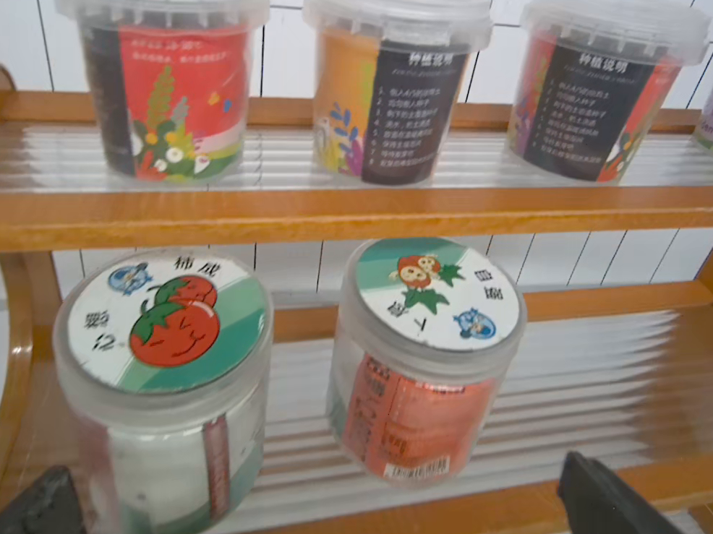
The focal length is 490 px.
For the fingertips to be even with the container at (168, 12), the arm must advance 3.3 in.
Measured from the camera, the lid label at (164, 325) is 7.3 in away.
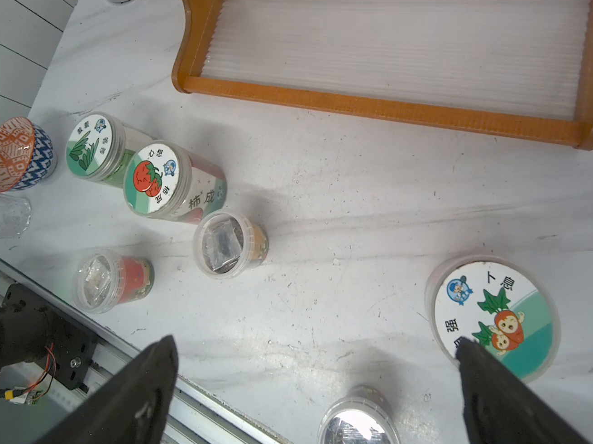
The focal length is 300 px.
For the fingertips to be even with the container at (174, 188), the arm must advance 8.9 in.
